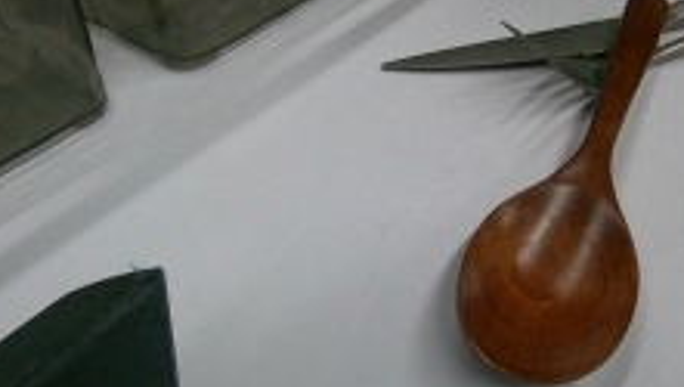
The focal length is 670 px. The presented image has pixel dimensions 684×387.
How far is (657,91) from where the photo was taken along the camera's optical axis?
0.738ft

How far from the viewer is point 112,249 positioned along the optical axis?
0.18 meters

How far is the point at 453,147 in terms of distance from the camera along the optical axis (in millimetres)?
204

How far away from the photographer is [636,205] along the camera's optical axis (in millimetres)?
186

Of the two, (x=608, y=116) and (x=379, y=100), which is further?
(x=379, y=100)

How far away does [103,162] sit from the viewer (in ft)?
0.66

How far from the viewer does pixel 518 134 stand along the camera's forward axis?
20.8 cm

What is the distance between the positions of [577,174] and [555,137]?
0.03m

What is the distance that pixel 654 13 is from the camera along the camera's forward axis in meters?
0.23

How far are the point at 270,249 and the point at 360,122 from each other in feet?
0.19

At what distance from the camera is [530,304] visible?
5.46 inches

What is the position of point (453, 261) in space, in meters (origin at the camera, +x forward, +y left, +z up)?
(0.172, -0.029, -0.018)

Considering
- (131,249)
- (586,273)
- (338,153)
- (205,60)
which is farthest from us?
(205,60)

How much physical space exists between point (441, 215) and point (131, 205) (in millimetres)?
82

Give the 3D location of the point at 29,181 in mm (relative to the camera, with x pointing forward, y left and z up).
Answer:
(194, 82, 3)

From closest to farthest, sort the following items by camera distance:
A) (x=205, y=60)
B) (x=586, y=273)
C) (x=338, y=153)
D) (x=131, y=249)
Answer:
(x=586, y=273), (x=131, y=249), (x=338, y=153), (x=205, y=60)

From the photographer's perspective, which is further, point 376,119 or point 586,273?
point 376,119

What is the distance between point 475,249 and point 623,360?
1.75 inches

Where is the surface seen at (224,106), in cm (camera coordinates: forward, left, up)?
(21.8, 3.5, 2.6)

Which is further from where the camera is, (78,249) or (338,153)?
(338,153)

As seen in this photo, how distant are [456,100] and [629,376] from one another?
0.11m

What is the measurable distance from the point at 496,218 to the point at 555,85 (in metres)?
0.09

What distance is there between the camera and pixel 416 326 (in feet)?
0.52
